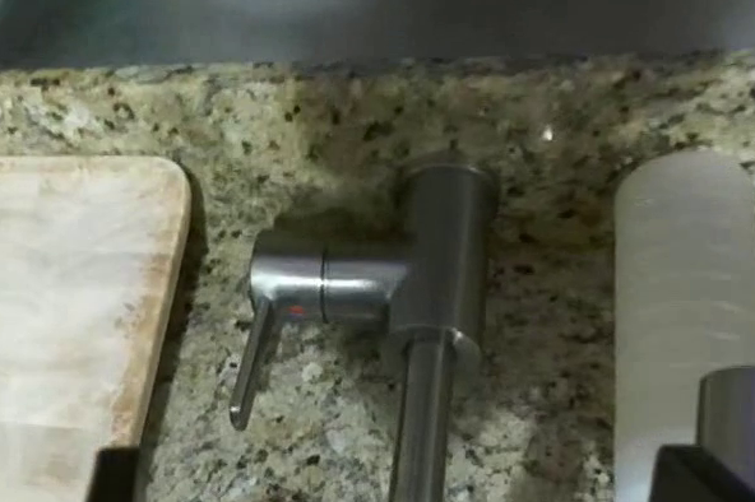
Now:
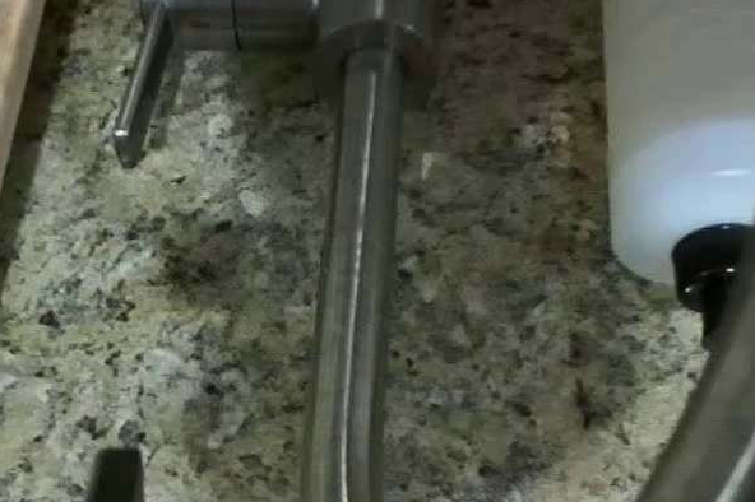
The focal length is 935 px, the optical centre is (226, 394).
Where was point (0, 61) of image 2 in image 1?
[145, 345]
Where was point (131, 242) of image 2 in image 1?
[240, 471]
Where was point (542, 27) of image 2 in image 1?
[577, 292]
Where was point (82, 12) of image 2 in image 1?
[204, 271]
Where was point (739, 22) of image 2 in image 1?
[711, 339]
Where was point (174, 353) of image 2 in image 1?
out of view
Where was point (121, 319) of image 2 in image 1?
out of view
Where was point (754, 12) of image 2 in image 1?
[724, 330]
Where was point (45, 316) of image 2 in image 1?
out of view
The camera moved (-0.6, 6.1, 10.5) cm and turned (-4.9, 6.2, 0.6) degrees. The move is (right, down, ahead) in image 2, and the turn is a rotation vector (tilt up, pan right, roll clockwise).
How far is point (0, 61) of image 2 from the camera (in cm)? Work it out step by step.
Match in image 1: (145, 345)
Lens distortion: small
Without the rotation = (145, 345) rotated by (4.9, -6.2, -0.6) degrees = (40, 264)
Disparity in y = 264 - 61 = 203 px
Pixels from centre = 264 - 394 = -130 px
Depth = (focal length × move down - pixels from centre × move ahead) / disparity = (935 × 6.1 - (-130) × 10.5) / 203 = (5703.5 - (-1365)) / 203 = 7068.5 / 203 = 34.8 cm
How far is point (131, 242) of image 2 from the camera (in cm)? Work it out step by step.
Match in image 1: (240, 471)
Lens distortion: small
Without the rotation = (240, 471) rotated by (4.9, -6.2, -0.6) degrees = (139, 391)
Disparity in y = 391 - 242 = 149 px
Pixels from centre = 391 - 394 = -3 px
Depth = (focal length × move down - pixels from centre × move ahead) / disparity = (935 × 6.1 - (-3) × 10.5) / 149 = (5703.5 - (-31.5)) / 149 = 5735 / 149 = 38.5 cm
